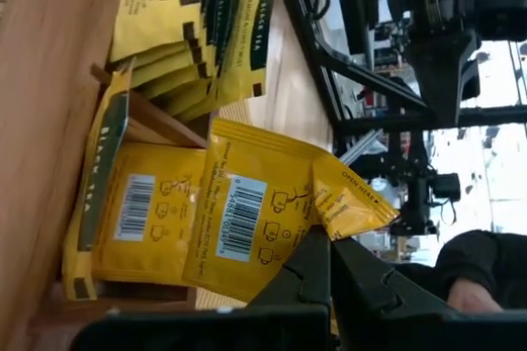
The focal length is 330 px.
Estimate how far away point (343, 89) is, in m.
0.732
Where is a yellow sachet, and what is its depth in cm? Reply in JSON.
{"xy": [145, 231], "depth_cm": 14.5}
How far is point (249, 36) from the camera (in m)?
0.136
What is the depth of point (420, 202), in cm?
84.3
